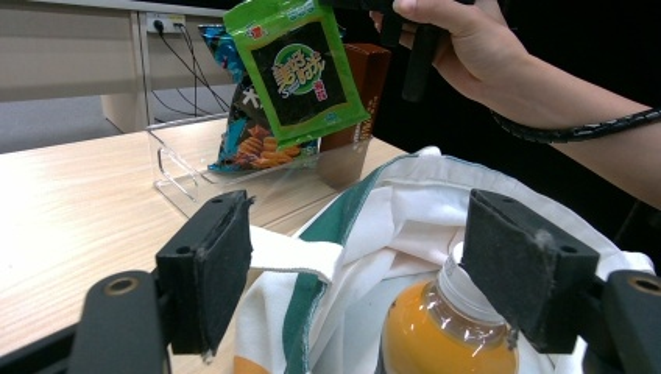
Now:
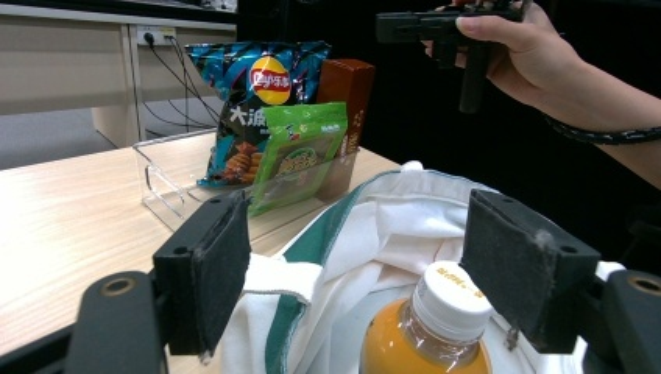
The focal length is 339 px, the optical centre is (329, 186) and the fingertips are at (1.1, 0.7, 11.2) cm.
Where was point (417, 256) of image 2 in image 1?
[431, 244]
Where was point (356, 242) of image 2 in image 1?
[370, 227]
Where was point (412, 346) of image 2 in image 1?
[437, 327]
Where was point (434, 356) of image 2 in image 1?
[460, 336]
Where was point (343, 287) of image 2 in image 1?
[357, 273]
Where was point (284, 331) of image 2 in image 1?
[303, 310]
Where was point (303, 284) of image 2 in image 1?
[323, 263]
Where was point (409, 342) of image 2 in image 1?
[434, 322]
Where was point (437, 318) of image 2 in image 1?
[465, 297]
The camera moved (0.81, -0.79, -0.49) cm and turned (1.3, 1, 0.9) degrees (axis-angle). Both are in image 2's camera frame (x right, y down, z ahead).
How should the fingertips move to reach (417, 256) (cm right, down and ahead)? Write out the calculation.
Same point in image 1: (431, 244)
Lens distortion: small
Without the rotation = (431, 244) rotated by (-1.3, -1, -0.9) degrees = (426, 250)
Parallax in x = 426 - 417 = 9 px, too small to triangulate
Depth ≈ 35.9 cm
Right of the camera = (x - centre x) · depth / focal length = (417 - 329) · 35.9 / 339 = 9.3 cm
Down from the camera = (y - centre y) · depth / focal length = (256 - 186) · 35.9 / 339 = 7.4 cm
From the fingertips = (right, down, depth) - fingertips = (9.3, 7.4, 35.9) - (1.1, 0.7, 11.2) = (8.2, 6.7, 24.7) cm
Between the fingers? no
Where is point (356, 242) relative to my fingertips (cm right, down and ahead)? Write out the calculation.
Same point in image 1: (370, 227)
Lens distortion: small
Without the rotation = (370, 227) rotated by (-1.3, -1, -0.9) degrees = (365, 234)
Parallax in x = 365 - 356 = 9 px, too small to triangulate
Depth ≈ 30.0 cm
Right of the camera = (x - centre x) · depth / focal length = (356 - 329) · 30.0 / 339 = 2.4 cm
Down from the camera = (y - centre y) · depth / focal length = (242 - 186) · 30.0 / 339 = 5.0 cm
From the fingertips = (right, down, depth) - fingertips = (2.4, 5.0, 30.0) - (1.1, 0.7, 11.2) = (1.3, 4.3, 18.8) cm
Between the fingers? no
